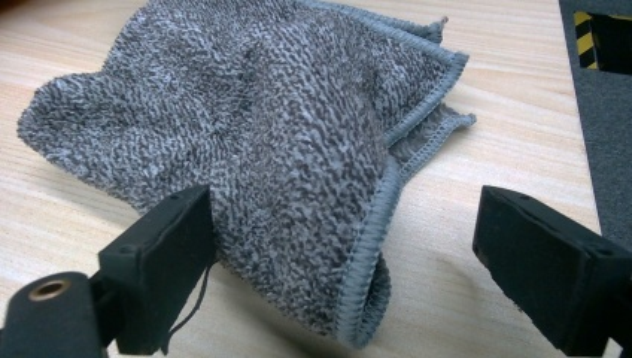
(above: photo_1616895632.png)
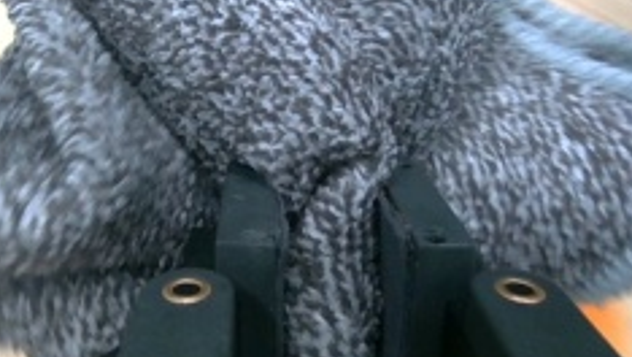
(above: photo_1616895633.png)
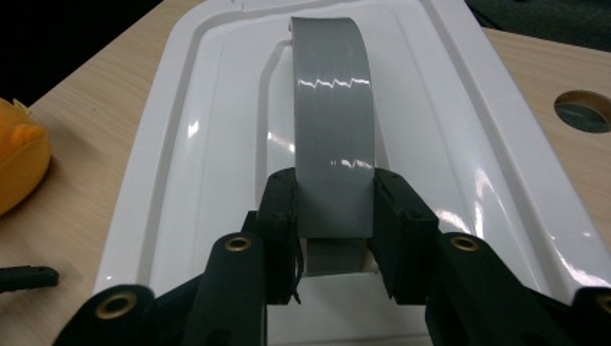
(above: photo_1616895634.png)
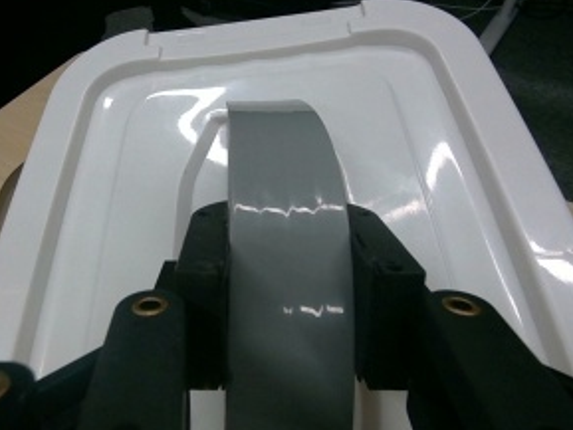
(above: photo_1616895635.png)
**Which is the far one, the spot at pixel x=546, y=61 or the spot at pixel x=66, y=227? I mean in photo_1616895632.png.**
the spot at pixel x=546, y=61

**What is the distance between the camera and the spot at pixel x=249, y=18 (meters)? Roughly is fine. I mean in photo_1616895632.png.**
0.13 metres

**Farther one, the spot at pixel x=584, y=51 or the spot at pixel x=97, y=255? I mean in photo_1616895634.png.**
the spot at pixel x=584, y=51

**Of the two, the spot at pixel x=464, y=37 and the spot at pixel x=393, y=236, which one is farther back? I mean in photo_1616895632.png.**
the spot at pixel x=464, y=37

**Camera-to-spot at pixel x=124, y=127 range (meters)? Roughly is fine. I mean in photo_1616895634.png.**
0.34 metres

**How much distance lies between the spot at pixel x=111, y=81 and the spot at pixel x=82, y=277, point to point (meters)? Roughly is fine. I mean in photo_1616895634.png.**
0.24 metres

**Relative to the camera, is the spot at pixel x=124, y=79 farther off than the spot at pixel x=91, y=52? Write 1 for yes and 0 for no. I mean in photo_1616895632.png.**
0

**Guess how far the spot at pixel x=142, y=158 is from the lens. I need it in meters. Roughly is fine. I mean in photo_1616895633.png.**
0.09 metres

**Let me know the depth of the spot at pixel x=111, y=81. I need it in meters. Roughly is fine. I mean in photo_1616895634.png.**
0.38 metres

